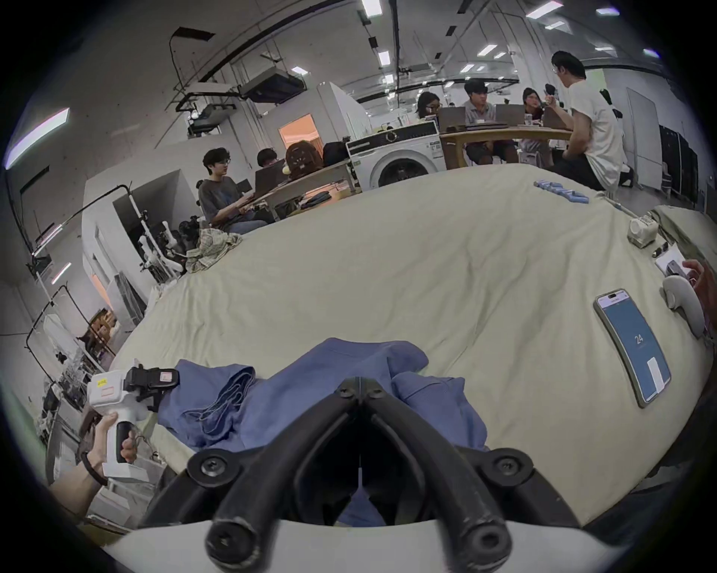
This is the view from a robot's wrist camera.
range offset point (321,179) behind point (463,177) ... 0.672 meters
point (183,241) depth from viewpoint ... 3.645 meters
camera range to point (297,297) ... 0.378 meters
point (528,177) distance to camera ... 0.532 meters
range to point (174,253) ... 2.349 meters
